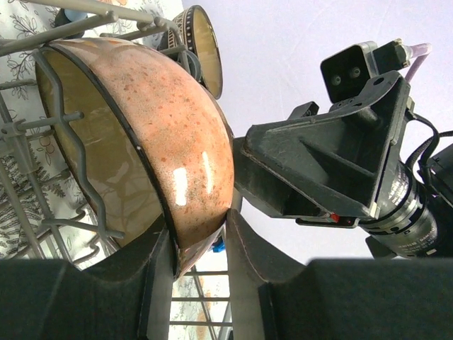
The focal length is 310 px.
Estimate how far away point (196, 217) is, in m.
0.117
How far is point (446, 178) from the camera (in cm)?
22.2
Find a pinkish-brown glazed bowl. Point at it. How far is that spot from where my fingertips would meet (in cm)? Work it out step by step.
Where the fingertips would meet: at (202, 211), depth ≈ 14.9 cm
Pinkish-brown glazed bowl: at (151, 129), depth ≈ 10.5 cm
Ahead = object depth − fingertip depth = 10.5 − 14.9 = -4.4 cm
Right of the fingertips ≈ -1.7 cm
Down from the fingertips ≈ -3.4 cm
Total distance = √(ahead² + right² + down²) = √((-4.4)² + (-1.7)² + (-3.4)²) = 5.8 cm
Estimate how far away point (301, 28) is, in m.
0.520
